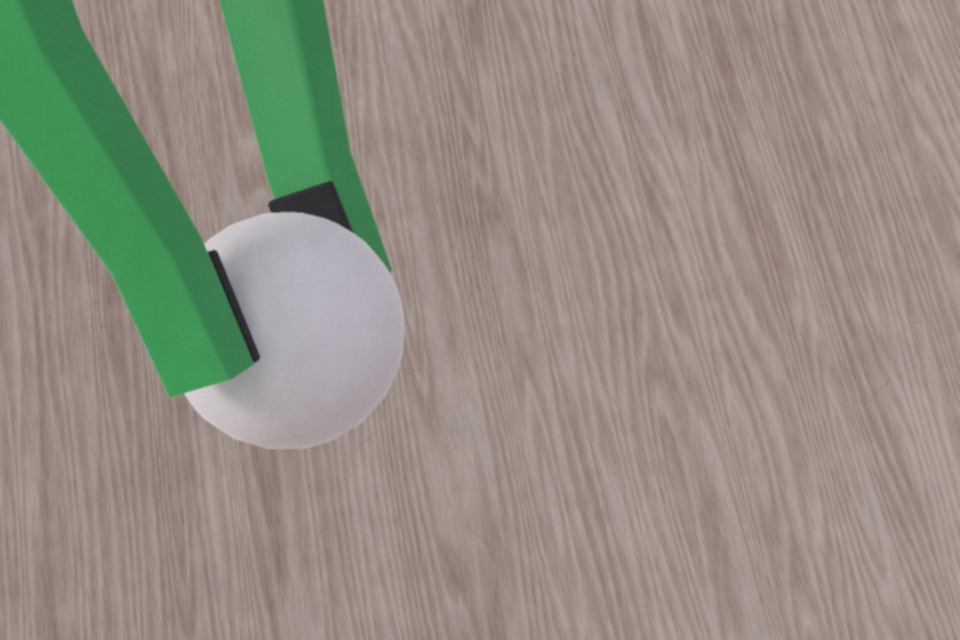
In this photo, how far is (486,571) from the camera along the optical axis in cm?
202.5

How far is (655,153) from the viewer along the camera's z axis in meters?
2.29

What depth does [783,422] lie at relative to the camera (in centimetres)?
211.8

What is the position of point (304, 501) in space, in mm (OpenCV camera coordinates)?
(-121, 125, 2059)

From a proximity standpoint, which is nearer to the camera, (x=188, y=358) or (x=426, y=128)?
(x=188, y=358)

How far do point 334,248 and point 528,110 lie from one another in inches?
70.61

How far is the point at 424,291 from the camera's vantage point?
2.19 metres

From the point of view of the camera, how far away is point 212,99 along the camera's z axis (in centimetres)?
231.1

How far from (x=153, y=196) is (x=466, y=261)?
1708 mm

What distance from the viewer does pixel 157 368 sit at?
513 millimetres

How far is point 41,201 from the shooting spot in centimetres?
223.5

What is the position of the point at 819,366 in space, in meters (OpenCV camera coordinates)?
(0.244, 0.033, 2.153)

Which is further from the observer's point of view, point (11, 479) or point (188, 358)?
point (11, 479)

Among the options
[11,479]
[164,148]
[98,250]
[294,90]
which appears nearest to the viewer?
[98,250]

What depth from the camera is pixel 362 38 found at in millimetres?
2360

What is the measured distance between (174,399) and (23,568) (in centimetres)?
17.5

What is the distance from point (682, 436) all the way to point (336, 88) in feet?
5.12
